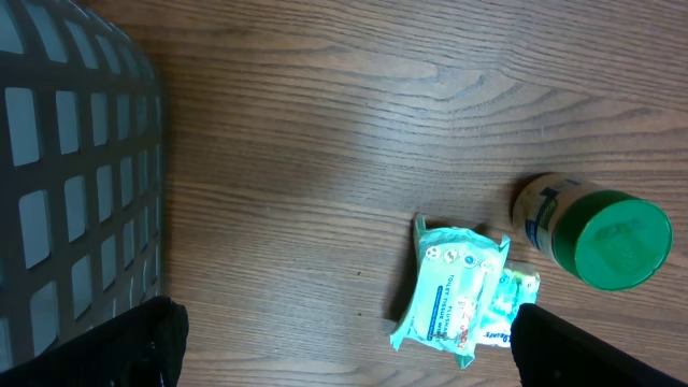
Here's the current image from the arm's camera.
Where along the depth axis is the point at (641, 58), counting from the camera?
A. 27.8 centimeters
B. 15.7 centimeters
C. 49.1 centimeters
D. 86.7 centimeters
A. 27.8 centimeters

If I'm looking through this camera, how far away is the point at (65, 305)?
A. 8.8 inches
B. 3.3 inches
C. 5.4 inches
C. 5.4 inches

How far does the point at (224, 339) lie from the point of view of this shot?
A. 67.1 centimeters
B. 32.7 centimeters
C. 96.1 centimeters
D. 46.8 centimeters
B. 32.7 centimeters

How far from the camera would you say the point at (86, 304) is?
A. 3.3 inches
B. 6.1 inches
B. 6.1 inches

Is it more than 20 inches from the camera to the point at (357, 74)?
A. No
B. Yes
A. No

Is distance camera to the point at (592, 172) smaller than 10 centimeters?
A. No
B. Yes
A. No

